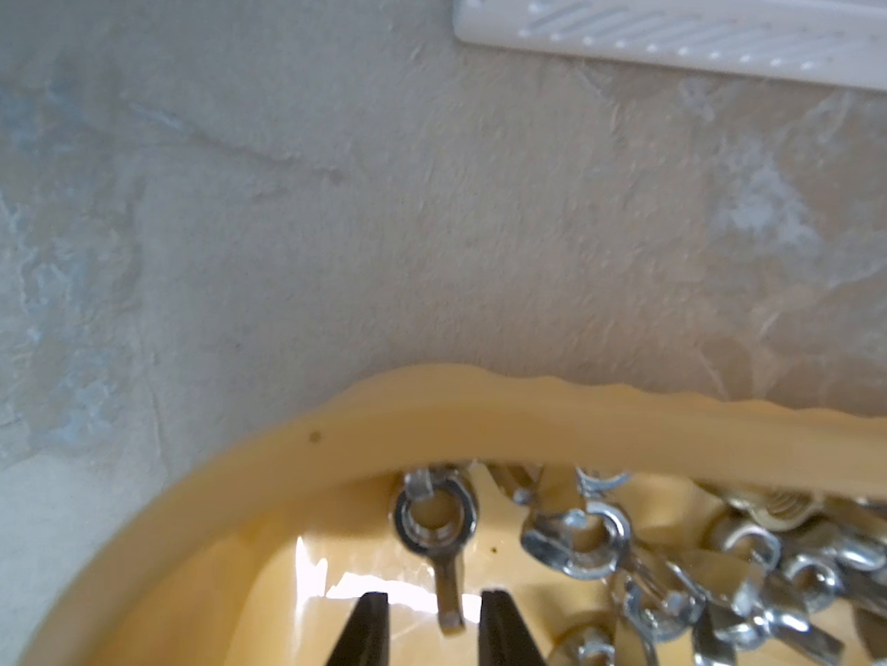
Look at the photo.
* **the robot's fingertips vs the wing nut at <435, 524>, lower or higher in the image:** lower
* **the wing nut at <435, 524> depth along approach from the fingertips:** 0.6 in
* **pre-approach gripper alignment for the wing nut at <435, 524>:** left 0.0 in; up 0.3 in
